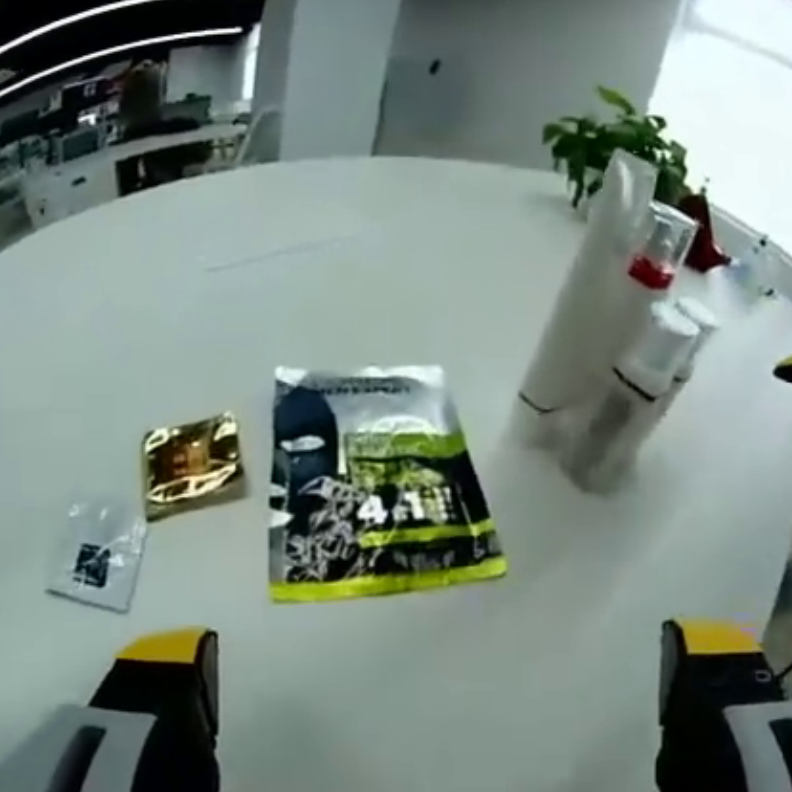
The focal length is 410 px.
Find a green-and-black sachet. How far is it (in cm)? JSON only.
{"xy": [372, 486], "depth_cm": 22.1}
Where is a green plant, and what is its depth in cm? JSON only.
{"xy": [620, 138], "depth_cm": 62.8}
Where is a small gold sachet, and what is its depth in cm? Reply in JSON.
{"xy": [190, 463], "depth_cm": 21.0}
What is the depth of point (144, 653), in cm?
7.3
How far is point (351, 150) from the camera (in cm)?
235.4
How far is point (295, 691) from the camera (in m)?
0.146
